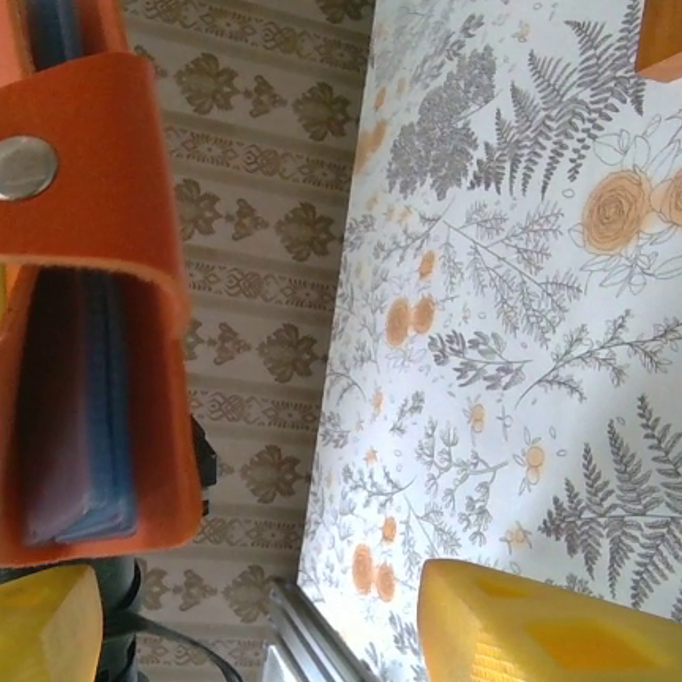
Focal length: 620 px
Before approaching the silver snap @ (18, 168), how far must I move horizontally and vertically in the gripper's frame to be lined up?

Left by 3 cm, then up by 6 cm

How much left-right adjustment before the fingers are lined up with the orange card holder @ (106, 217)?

Left by 2 cm

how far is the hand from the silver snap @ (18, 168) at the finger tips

7 cm

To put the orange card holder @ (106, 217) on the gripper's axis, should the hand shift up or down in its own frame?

Up

